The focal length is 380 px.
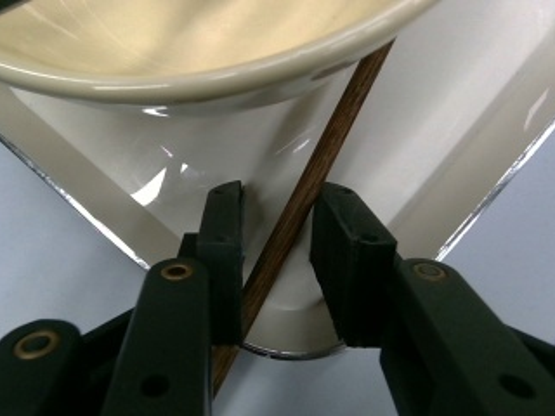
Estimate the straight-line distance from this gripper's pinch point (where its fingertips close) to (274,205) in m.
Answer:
0.003

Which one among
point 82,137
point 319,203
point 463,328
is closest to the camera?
point 463,328

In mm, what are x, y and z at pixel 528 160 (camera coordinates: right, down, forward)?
(72, -14, 116)

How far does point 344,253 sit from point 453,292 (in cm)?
2.0

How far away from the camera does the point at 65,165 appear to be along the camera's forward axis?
105mm

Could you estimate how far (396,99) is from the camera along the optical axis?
114mm

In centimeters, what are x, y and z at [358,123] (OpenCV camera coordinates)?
(2.3, -2.5, 11.4)

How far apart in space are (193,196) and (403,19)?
3.12 inches

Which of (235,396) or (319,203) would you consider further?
(235,396)

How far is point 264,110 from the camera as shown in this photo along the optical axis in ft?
0.370

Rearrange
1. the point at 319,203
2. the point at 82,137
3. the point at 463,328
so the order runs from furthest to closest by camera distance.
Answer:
the point at 82,137 > the point at 319,203 > the point at 463,328

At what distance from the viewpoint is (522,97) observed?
11.4cm

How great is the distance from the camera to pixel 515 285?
0.116 meters

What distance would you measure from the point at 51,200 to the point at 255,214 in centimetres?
6.5

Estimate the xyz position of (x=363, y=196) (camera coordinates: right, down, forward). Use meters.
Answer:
(0.025, -0.003, 0.114)

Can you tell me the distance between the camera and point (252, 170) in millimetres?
113

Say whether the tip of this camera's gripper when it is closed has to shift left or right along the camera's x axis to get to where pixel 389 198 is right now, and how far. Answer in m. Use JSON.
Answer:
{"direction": "right", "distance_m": 0.034}

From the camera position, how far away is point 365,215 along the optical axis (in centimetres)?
8.2

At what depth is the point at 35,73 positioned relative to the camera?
45 mm

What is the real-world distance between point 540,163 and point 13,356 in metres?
0.136

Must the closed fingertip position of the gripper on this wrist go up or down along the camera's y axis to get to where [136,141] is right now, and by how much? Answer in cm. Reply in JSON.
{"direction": "up", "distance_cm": 2.2}

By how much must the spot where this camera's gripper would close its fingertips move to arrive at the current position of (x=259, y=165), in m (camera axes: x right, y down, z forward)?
(-0.005, -0.015, 0.001)

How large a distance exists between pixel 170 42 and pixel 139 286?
0.240 feet

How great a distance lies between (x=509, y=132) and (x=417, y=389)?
0.082 m

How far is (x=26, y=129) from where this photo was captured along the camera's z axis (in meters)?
0.106

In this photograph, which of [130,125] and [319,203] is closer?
[319,203]

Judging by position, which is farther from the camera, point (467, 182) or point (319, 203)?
point (467, 182)
